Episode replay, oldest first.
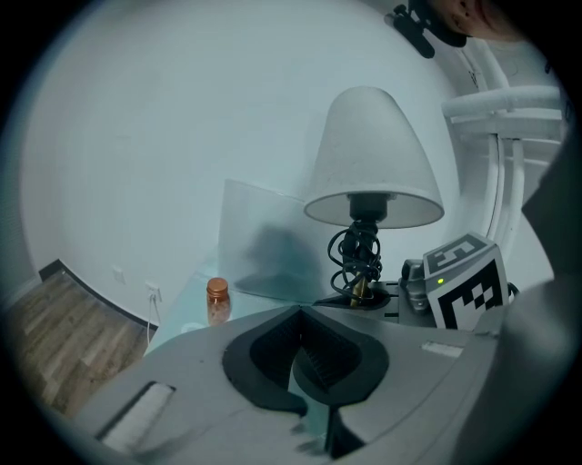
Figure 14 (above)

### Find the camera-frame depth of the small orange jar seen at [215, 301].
~178 millimetres.

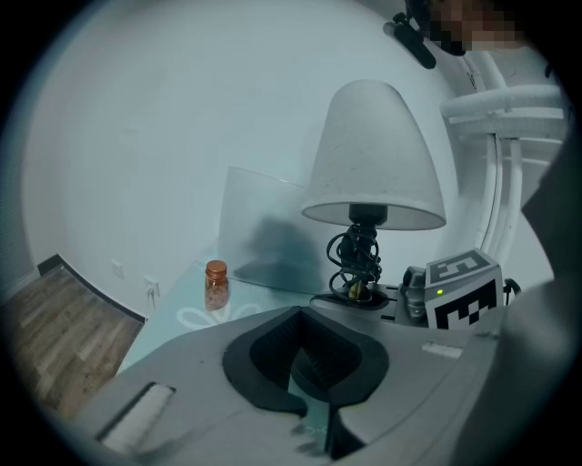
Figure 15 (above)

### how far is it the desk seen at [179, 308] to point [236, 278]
~131 millimetres.

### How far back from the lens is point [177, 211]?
~379 millimetres.

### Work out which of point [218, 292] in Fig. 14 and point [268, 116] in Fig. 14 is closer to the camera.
Point [218, 292] in Fig. 14.

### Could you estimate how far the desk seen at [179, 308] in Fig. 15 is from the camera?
~168 millimetres.

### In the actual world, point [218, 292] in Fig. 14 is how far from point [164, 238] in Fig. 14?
~406 millimetres.

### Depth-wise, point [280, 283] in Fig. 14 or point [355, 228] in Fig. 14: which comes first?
Point [355, 228] in Fig. 14.

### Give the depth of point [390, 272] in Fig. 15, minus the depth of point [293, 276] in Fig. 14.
244 millimetres.

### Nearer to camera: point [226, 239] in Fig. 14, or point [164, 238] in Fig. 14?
Point [226, 239] in Fig. 14.

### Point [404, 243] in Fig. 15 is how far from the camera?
~504 millimetres.

